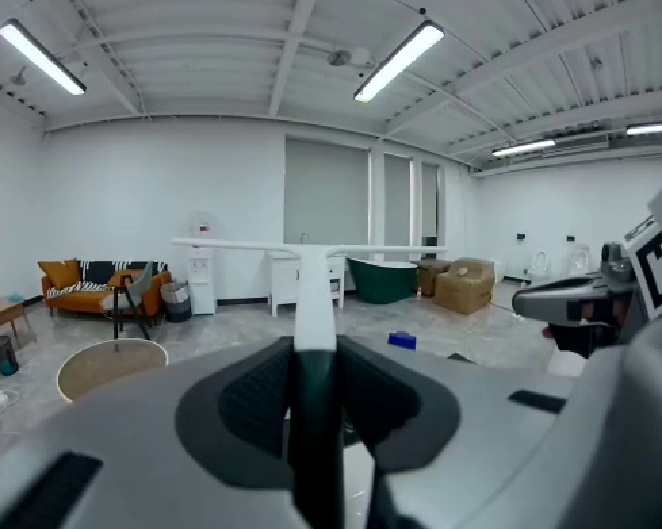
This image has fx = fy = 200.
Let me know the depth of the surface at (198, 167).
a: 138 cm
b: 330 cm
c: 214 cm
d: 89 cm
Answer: c
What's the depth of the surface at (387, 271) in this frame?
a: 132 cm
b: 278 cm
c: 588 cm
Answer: b
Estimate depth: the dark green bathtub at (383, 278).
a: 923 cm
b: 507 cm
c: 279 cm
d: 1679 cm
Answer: c
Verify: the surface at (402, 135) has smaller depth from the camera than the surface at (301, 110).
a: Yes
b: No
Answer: b
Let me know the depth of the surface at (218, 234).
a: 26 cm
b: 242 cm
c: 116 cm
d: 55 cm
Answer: b
